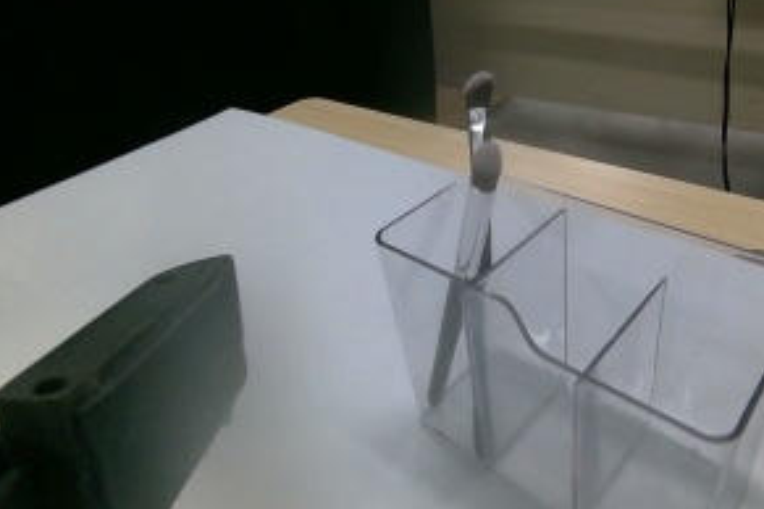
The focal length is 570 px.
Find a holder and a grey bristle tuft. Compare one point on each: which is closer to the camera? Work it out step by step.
Holder: at (655, 300), depth: about 19.3 cm
Grey bristle tuft: at (489, 156), depth: about 14.5 cm
Depths: 14.5 < 19.3
Closer: grey bristle tuft
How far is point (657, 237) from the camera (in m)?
0.191
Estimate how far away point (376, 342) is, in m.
0.301
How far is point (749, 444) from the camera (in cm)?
16.0
